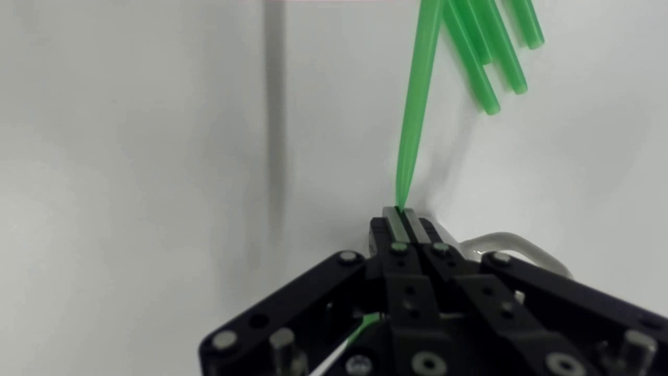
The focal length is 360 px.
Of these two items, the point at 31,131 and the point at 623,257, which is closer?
the point at 31,131

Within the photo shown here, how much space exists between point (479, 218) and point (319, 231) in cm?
11.5

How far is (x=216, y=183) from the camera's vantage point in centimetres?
21.5

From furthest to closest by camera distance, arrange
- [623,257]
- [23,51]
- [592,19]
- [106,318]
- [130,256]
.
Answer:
[623,257] → [106,318] → [130,256] → [592,19] → [23,51]

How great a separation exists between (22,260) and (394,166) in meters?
0.244

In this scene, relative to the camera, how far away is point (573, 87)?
0.212 meters

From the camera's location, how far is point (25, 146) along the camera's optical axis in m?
0.190

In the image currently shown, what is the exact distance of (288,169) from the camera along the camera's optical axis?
8.51 inches

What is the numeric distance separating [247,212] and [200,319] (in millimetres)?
108

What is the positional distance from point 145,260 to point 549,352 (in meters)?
0.236

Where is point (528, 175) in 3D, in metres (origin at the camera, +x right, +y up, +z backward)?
(0.136, 0.008, -0.242)

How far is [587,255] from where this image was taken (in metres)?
0.293

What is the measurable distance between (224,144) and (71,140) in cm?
7.9

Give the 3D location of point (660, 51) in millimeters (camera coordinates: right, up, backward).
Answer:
(192, 79, -207)

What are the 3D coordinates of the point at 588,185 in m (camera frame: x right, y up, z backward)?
(0.184, 0.002, -0.254)

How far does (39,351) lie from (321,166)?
0.261m

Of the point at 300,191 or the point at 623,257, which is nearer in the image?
the point at 300,191

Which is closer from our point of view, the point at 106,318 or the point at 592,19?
the point at 592,19

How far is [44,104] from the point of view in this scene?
0.591 feet

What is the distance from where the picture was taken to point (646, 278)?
31.9 centimetres

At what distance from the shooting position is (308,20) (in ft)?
0.572

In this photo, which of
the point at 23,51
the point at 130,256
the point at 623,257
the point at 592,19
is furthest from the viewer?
the point at 623,257

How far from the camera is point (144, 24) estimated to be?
0.167 m
